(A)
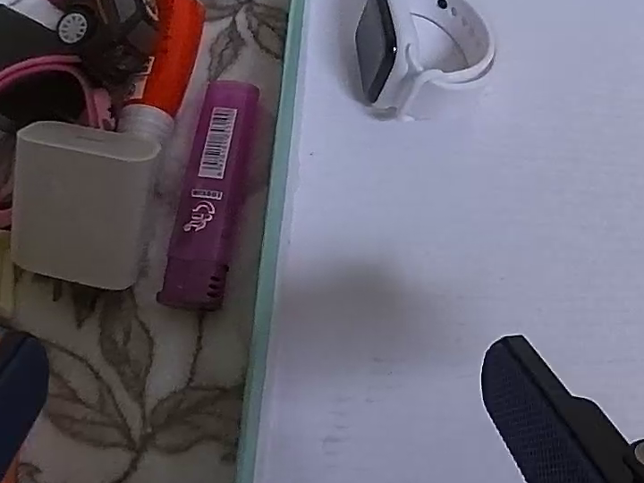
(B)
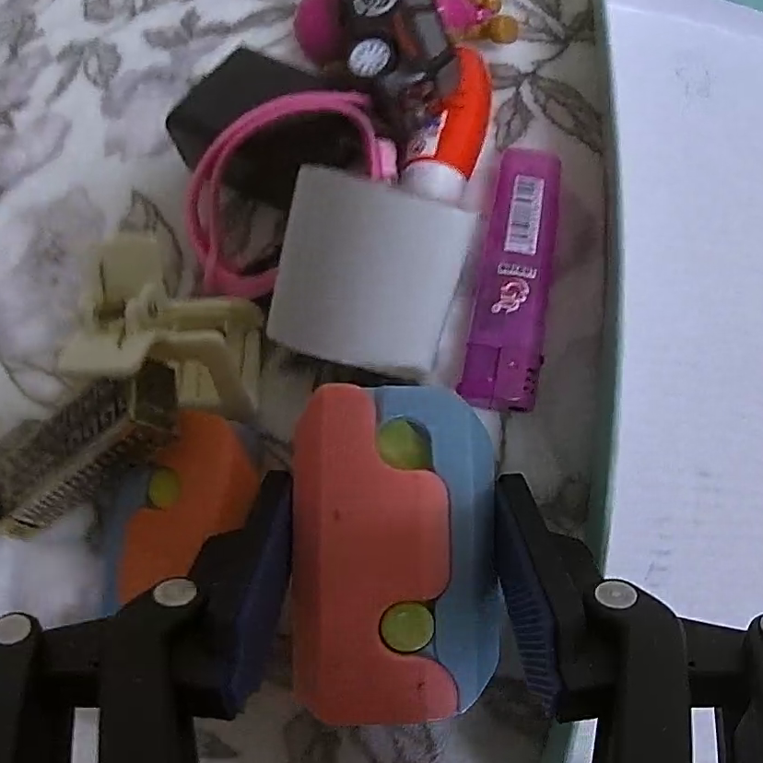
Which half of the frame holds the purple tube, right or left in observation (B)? right
